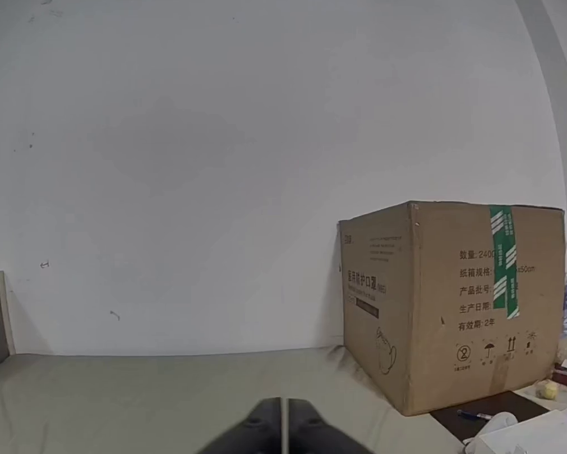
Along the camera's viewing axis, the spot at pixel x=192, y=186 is 122 centimeters out.
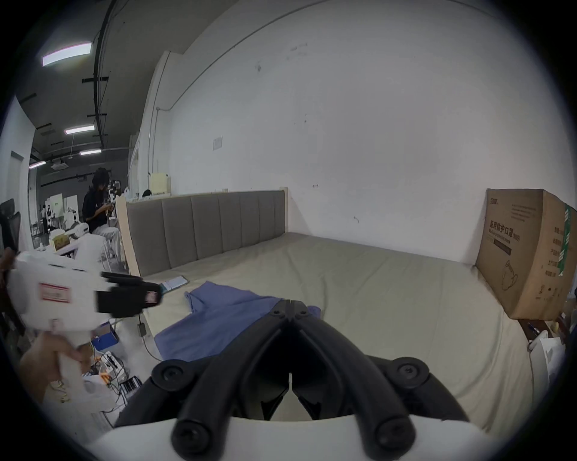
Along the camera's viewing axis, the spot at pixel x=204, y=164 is 223 centimeters out.
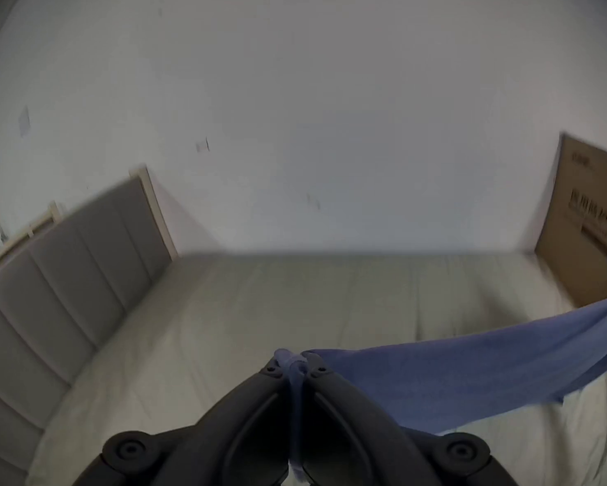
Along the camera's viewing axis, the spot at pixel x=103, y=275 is 51 centimeters out.
